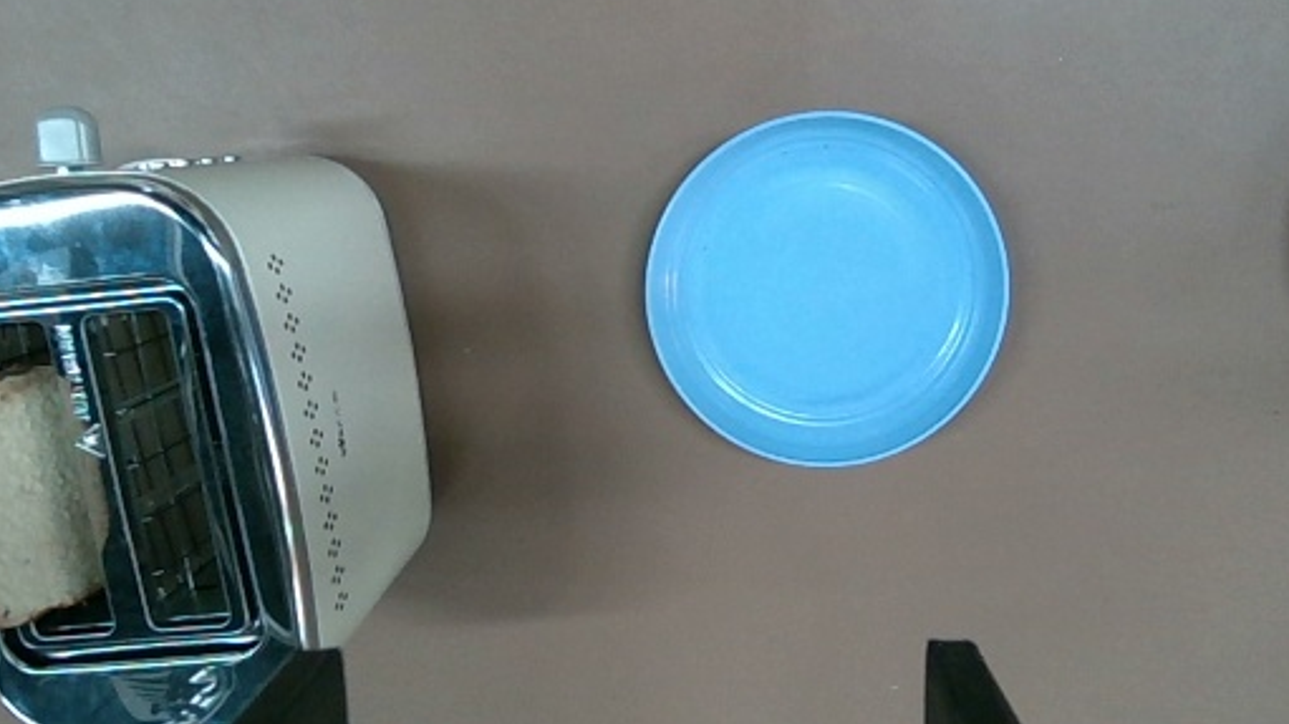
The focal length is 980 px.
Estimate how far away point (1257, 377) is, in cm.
55.6
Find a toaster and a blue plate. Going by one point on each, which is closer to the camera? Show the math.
Toaster: at (210, 301), depth ~ 38.8 cm
Blue plate: at (828, 271), depth ~ 54.7 cm
Depths: 38.8 < 54.7
Closer to the camera: toaster
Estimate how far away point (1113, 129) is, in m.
0.535
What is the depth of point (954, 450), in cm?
57.2
